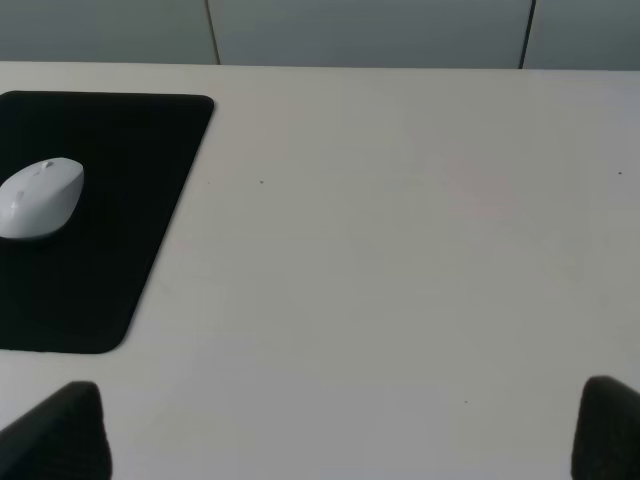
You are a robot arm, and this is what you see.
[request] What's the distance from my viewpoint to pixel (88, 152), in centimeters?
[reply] 58.4
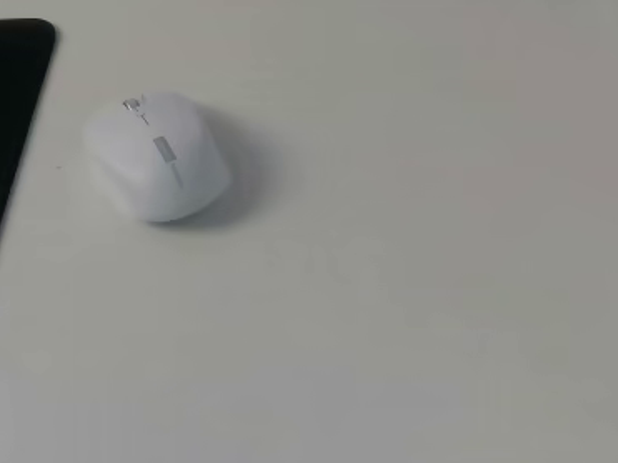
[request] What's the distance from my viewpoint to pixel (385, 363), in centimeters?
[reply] 44.1
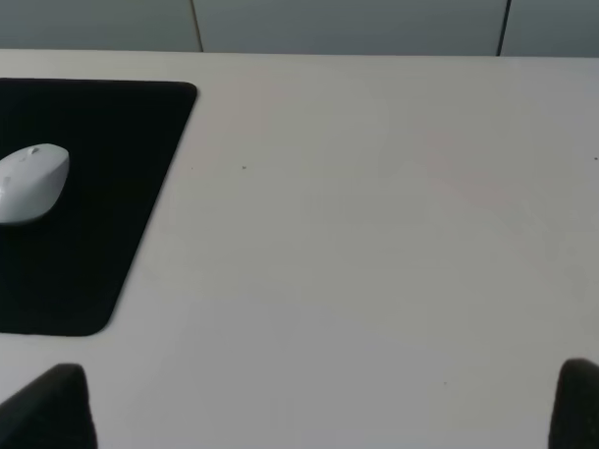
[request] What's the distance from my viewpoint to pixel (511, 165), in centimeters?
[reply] 53.0
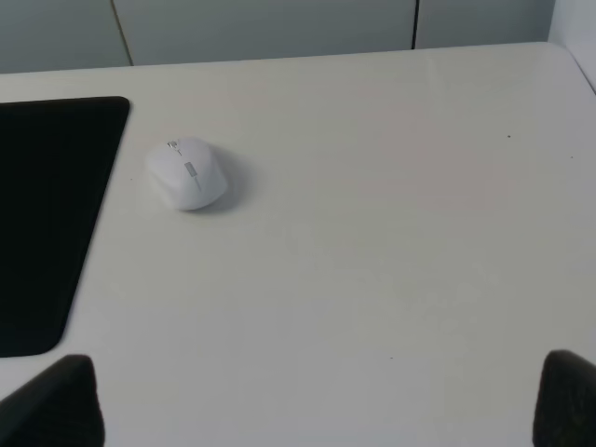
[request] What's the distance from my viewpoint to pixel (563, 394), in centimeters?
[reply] 10.6
